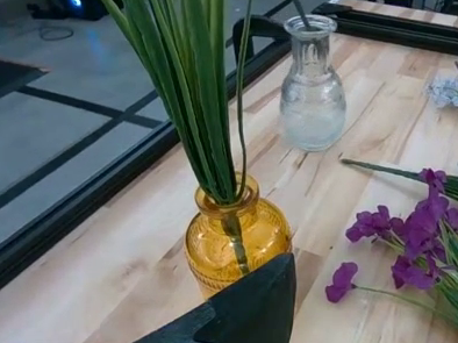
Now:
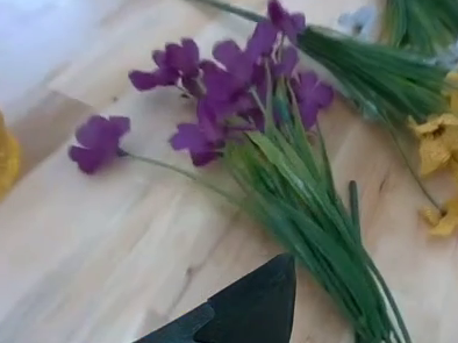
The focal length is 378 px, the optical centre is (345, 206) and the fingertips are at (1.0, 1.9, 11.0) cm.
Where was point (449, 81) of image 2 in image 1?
out of view
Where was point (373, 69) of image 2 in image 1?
out of view
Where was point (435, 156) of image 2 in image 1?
out of view
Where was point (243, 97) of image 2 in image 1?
[428, 241]
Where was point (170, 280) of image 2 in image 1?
out of view
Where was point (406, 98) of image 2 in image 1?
out of view
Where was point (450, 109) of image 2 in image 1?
out of view
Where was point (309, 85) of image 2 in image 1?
[454, 218]
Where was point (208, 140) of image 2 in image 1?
[405, 270]
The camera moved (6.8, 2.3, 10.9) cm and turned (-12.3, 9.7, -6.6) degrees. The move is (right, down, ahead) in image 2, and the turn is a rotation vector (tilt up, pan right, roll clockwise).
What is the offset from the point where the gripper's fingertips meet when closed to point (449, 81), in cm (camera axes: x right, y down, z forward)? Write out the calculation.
In image 1: out of view, so can't triangulate
Estimated depth ≈ 22.6 cm
Right of the camera = (x - centre x) × depth / focal length = (449 - 345) × 22.6 / 378 = 6.2 cm
Down from the camera = (y - centre y) × depth / focal length = (81 - 206) × 22.6 / 378 = -7.5 cm
From the fingertips = (right, down, depth) - fingertips = (6.2, -7.5, 22.6) - (1.0, 1.9, 11.0) = (5.2, -9.4, 11.6) cm
Between the fingers? no
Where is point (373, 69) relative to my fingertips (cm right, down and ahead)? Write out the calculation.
In image 1: out of view, so can't triangulate
Estimated depth ≈ 25.3 cm
Right of the camera = (x - centre x) × depth / focal length = (373 - 345) × 25.3 / 378 = 1.9 cm
Down from the camera = (y - centre y) × depth / focal length = (69 - 206) × 25.3 / 378 = -9.2 cm
From the fingertips = (right, down, depth) - fingertips = (1.9, -9.2, 25.3) - (1.0, 1.9, 11.0) = (0.9, -11.1, 14.3) cm
Between the fingers? no
